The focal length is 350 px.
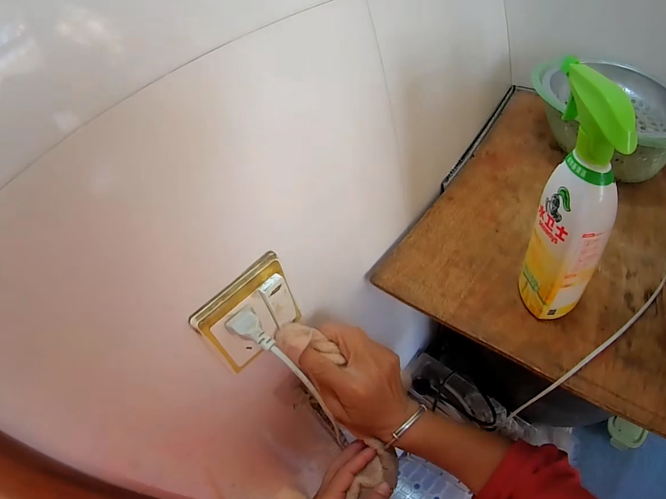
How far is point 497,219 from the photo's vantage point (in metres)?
0.43

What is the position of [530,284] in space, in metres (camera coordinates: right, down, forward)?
(0.199, 0.039, 0.315)

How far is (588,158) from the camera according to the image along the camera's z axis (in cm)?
20.7

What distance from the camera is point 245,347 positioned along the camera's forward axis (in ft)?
0.91

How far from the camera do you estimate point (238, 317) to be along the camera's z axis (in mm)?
255

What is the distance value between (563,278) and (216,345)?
29.7cm

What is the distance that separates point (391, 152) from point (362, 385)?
9.30 inches

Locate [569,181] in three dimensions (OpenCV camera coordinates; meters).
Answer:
(0.186, -0.046, 0.226)

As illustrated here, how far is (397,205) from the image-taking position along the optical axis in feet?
1.36

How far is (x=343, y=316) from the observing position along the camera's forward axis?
15.68 inches

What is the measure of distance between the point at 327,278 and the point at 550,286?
225 millimetres

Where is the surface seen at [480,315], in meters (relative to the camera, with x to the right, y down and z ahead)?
(0.152, 0.069, 0.337)

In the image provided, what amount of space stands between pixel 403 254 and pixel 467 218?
104mm

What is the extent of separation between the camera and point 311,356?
1.004ft

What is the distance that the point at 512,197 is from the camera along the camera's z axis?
1.472ft

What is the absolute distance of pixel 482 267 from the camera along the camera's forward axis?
38.0cm
